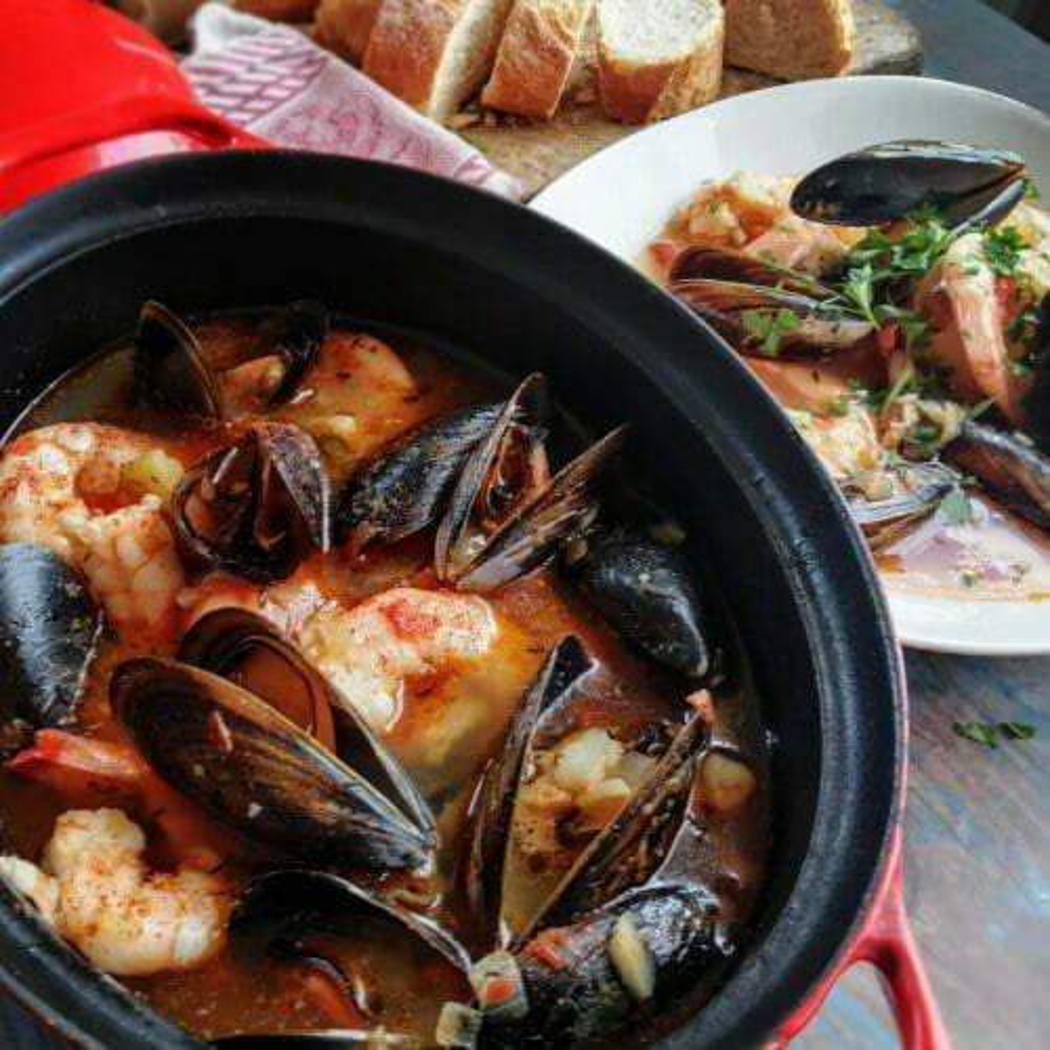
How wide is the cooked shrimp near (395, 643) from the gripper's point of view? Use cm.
3 centimeters
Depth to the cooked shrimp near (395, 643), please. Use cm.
40 centimeters
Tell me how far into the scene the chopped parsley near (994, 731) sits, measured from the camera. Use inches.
19 inches
